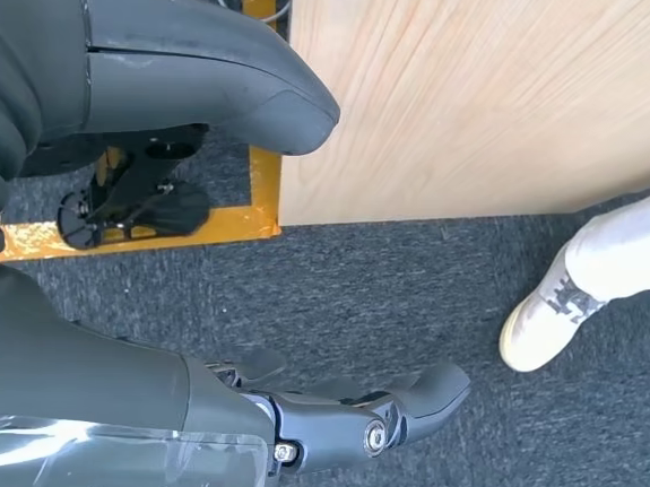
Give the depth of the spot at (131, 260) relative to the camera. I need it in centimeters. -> roughly 79.9 cm
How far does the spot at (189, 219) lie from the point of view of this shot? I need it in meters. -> roughly 0.789 m
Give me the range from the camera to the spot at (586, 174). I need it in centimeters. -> roughly 65.8 cm
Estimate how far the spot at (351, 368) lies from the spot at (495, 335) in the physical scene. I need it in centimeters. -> roughly 26.7 cm
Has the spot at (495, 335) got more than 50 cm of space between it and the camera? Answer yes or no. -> yes
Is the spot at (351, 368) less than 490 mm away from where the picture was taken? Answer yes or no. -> no
